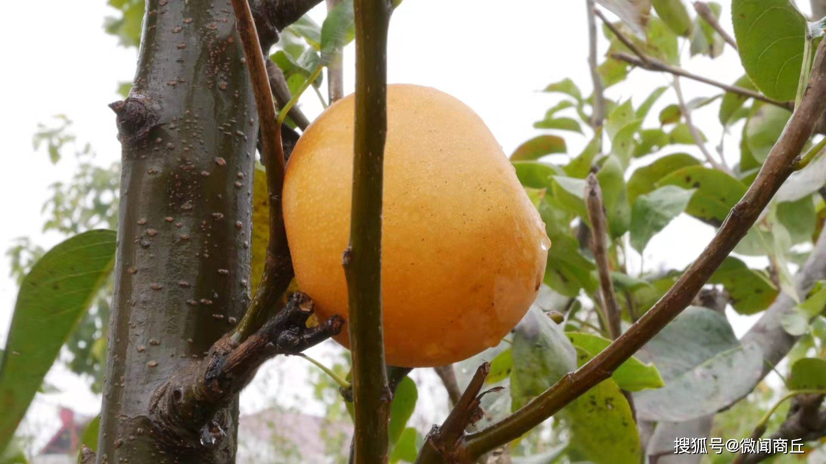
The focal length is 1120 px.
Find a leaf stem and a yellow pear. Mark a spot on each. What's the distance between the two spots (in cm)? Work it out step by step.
Leaf stem: pixel (805, 68), depth ≈ 33.8 cm
Yellow pear: pixel (424, 228), depth ≈ 33.1 cm
Offset in the image plane ≈ 12.5 cm
Depth offset = 33.8 - 33.1 = 0.7 cm
Total distance = √(offset in the image plane² + depth offset²) = √(12.5² + 0.7²) = 12.5 cm
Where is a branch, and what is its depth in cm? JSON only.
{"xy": [230, 374], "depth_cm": 33.2}
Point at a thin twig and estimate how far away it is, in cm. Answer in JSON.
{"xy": [602, 264], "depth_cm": 48.7}
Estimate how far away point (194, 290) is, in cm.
37.8
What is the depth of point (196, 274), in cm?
38.0
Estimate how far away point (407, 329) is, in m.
0.339
